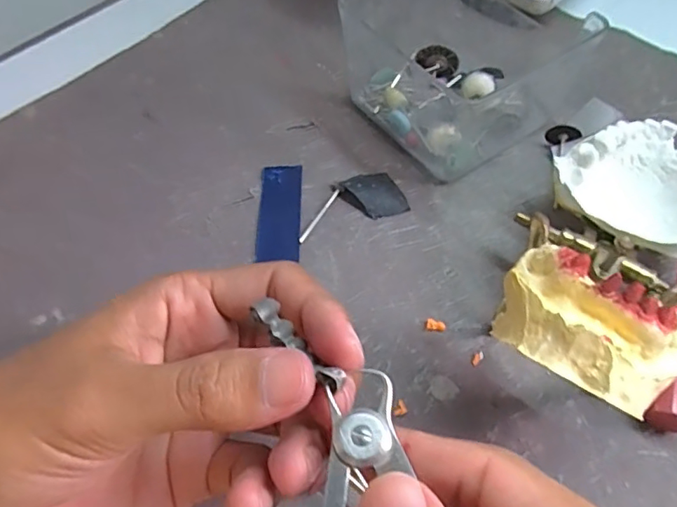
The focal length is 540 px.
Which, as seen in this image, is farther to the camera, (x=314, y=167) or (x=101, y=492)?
(x=314, y=167)

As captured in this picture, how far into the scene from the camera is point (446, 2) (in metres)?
0.333

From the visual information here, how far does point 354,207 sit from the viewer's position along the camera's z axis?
0.271 m

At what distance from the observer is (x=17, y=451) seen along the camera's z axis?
132 millimetres

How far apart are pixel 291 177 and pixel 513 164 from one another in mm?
118

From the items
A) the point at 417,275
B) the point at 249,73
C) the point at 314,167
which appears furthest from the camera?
the point at 249,73

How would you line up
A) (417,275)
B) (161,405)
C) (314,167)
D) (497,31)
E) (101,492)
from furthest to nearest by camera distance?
1. (497,31)
2. (314,167)
3. (417,275)
4. (101,492)
5. (161,405)

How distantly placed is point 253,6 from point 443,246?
21.2 cm

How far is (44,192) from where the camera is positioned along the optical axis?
0.278m

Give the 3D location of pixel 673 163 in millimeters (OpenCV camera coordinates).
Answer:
(154, -41, 248)

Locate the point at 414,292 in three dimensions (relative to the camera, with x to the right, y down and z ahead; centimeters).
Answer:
(3.5, 1.8, 24.5)

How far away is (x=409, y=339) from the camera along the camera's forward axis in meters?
0.233

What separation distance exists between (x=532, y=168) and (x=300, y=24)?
178mm

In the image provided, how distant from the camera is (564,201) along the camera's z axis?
0.779ft

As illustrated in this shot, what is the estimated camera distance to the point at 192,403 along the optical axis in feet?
0.434

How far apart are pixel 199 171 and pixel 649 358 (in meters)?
0.220

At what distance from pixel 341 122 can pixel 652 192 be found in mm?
160

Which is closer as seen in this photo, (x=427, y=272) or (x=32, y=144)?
(x=427, y=272)

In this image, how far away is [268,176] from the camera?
0.280 metres

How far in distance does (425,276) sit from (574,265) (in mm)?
92

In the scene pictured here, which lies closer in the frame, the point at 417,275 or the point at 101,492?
the point at 101,492

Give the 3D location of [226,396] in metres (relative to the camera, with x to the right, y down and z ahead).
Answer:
(-0.028, 0.035, 0.133)

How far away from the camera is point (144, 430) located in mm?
134
